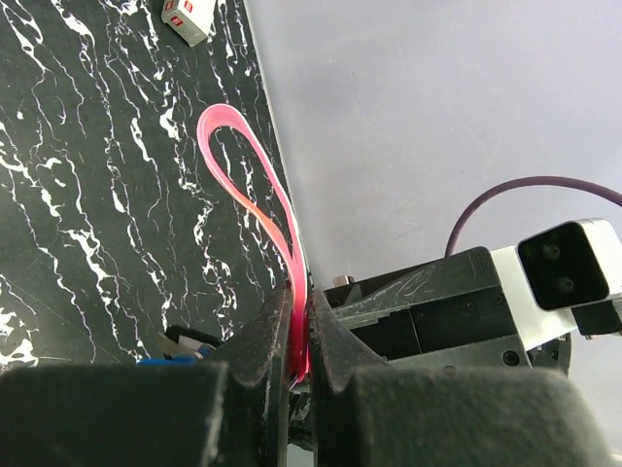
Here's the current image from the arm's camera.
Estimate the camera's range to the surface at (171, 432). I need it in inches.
~1.2 in.
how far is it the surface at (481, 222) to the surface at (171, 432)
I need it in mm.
~675 mm.
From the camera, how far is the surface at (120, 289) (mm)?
~431 mm.
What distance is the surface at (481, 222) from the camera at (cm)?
~63.1 cm.
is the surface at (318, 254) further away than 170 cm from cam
Nope.
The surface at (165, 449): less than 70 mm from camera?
Yep.
